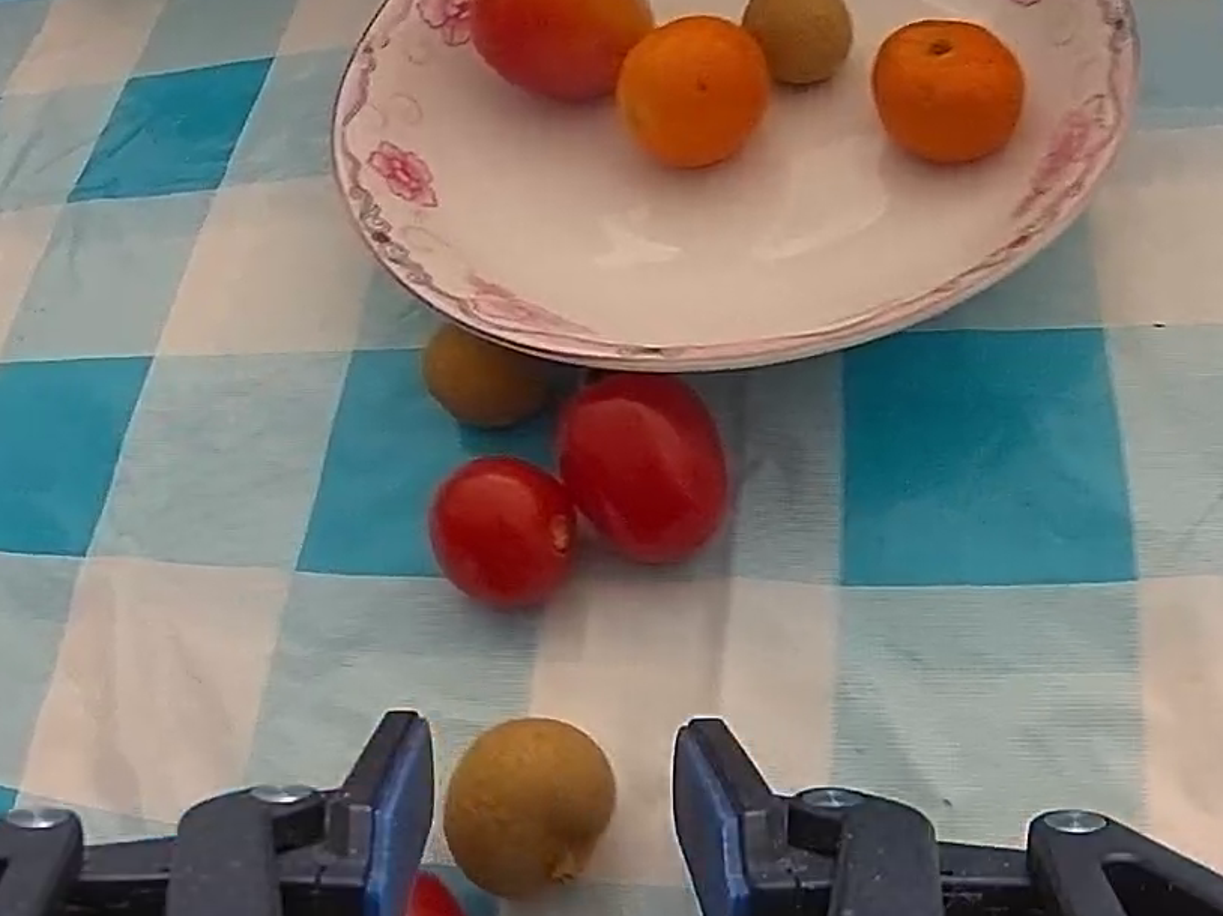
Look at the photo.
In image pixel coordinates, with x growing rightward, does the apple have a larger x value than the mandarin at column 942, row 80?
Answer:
No.
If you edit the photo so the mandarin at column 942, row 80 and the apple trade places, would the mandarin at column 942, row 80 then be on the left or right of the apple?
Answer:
Left.
